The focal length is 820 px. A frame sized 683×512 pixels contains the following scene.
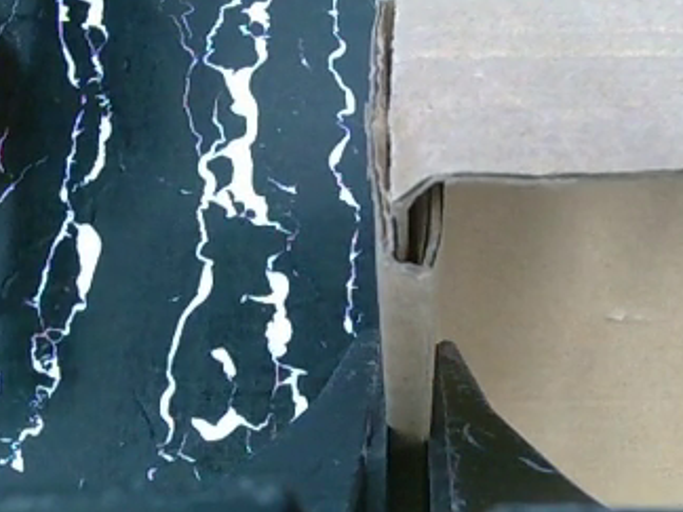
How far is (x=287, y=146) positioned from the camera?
0.293 m

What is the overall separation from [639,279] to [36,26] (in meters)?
0.262

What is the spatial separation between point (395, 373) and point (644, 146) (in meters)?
0.040

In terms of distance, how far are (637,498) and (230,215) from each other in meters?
0.161

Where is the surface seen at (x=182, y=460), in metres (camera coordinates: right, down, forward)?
(-0.049, 0.064, 0.265)

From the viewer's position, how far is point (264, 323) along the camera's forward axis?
0.899 ft

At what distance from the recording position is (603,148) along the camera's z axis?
9.1 cm

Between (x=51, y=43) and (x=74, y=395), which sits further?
(x=51, y=43)

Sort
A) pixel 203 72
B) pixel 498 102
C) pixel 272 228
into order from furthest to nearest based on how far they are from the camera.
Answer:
1. pixel 203 72
2. pixel 272 228
3. pixel 498 102

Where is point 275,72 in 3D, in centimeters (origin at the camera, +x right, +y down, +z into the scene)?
(-2.4, -6.7, 30.3)

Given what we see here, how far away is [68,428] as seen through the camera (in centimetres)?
27.5

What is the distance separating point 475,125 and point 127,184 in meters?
0.222

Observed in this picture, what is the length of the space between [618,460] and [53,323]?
0.628 ft

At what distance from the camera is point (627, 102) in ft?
0.315

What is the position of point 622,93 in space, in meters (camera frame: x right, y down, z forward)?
(0.034, -0.020, 0.097)

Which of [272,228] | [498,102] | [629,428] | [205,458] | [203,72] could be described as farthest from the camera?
[203,72]

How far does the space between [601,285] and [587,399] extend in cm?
3.0

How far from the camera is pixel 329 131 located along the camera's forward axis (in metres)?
0.291

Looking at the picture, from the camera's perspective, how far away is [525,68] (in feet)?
0.342

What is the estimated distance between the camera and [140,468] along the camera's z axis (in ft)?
0.875

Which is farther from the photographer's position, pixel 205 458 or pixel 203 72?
pixel 203 72

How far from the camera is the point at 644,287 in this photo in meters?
0.159

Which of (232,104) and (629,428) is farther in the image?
(232,104)
